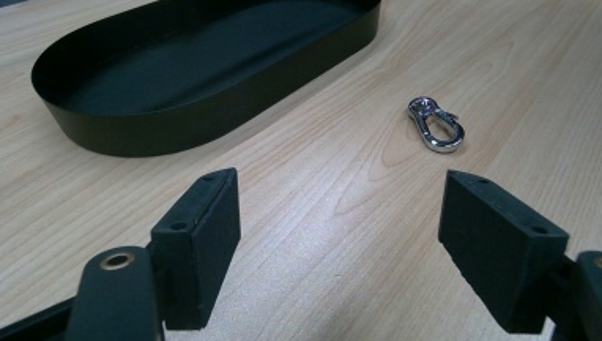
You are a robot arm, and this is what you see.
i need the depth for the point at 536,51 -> 11.3 in
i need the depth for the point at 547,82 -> 9.9 in
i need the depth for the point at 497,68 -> 10.6 in
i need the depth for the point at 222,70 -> 10.7 in
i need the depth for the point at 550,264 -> 2.6 in
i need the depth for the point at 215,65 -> 10.9 in
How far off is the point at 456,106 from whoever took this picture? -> 9.2 in
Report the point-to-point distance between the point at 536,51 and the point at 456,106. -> 4.8 in
